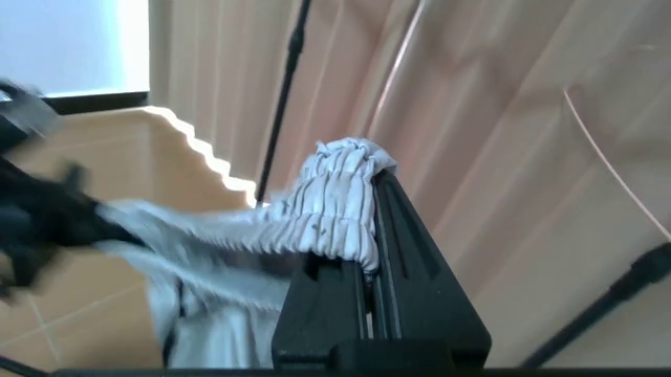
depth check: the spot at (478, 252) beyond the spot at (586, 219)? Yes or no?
Yes
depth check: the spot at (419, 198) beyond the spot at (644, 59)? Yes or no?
Yes
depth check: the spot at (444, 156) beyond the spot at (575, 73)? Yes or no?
Yes
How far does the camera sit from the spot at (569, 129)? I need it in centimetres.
Roughly 63.6 centimeters
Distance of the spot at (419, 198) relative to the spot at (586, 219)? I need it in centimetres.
Roughly 34.9 centimeters
